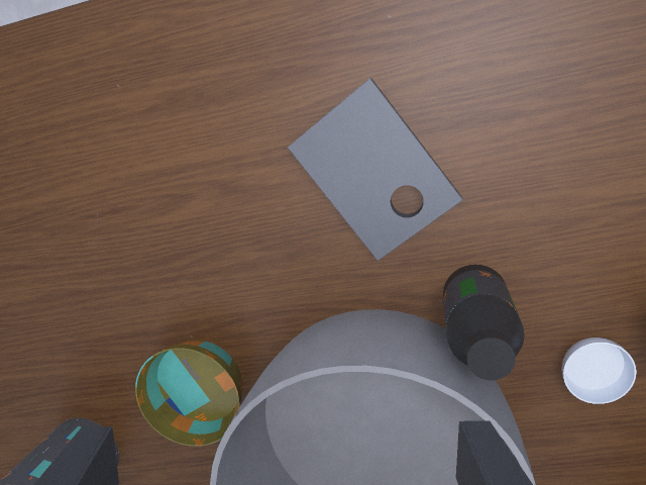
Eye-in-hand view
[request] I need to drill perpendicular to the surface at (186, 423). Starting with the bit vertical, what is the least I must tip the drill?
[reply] Approximately 75 deg.
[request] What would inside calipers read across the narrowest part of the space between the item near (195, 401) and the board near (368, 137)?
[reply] Approximately 6.5in.
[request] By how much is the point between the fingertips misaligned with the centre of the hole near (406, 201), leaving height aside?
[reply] Approximately 0.8in.
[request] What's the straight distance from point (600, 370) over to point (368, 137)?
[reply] Approximately 10.7in.
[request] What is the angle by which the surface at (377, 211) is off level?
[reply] Approximately 0 deg.
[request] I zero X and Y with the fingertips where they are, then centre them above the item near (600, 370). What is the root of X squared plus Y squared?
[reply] Approximately 9.0in.
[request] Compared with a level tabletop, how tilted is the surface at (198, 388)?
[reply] Approximately 0 deg.
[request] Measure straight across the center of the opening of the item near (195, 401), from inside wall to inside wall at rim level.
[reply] Approximately 3.8in.
